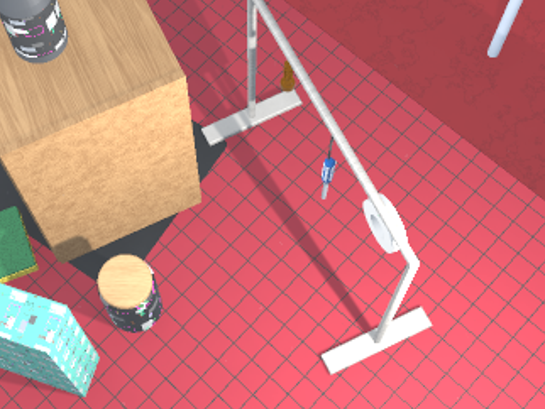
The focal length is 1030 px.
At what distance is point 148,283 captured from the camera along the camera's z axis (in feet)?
4.529

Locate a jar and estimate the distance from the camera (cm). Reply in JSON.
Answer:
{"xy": [129, 293], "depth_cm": 137.5}

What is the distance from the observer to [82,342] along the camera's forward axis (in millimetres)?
1348

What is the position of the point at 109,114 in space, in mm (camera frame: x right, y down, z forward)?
(-187, -104, 1174)

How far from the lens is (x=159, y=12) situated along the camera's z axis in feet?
5.533

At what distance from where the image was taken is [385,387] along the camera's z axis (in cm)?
148.4

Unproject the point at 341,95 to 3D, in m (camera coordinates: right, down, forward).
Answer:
(0.107, -0.172, 1.639)

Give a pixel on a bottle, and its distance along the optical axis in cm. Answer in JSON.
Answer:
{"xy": [27, 5], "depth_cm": 106.8}

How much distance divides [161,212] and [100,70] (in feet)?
1.281

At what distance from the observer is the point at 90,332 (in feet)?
4.923

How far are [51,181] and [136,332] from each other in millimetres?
321

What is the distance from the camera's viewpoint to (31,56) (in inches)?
45.93

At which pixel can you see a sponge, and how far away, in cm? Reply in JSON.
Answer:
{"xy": [7, 245], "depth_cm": 151.1}

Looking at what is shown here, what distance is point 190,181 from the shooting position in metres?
1.477

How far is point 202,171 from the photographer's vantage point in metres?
1.589
